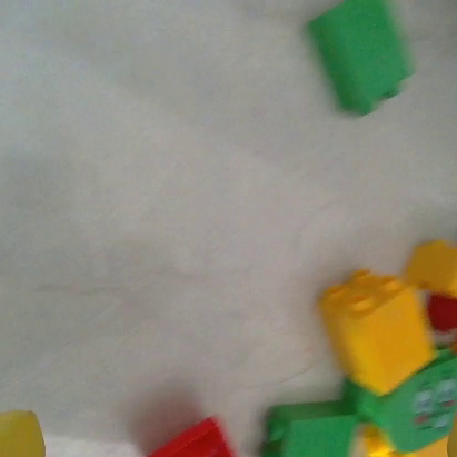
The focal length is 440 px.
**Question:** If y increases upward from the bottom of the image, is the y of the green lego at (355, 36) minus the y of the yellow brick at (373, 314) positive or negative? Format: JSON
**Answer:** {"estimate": "positive"}

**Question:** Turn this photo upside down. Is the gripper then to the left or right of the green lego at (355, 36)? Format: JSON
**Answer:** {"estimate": "right"}

